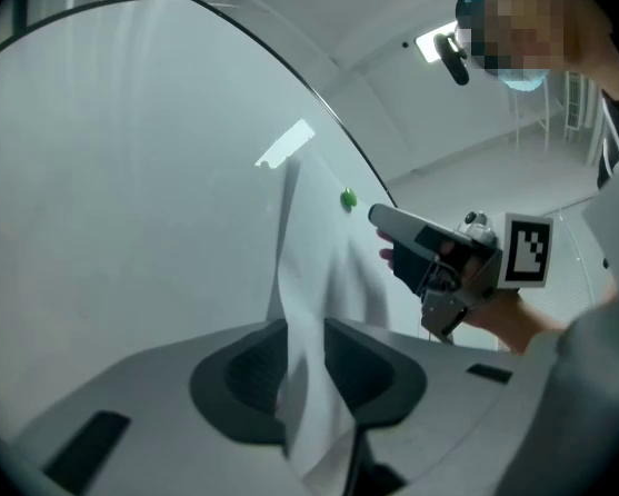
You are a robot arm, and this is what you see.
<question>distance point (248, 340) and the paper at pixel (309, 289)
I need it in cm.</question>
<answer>7.6cm</answer>
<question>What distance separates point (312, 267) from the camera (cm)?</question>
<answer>14.9cm</answer>
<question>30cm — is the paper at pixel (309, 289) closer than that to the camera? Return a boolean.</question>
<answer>true</answer>
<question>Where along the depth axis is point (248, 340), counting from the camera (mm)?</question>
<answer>70mm</answer>
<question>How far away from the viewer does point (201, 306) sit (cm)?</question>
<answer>7.8cm</answer>
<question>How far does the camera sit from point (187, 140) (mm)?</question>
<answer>84mm</answer>
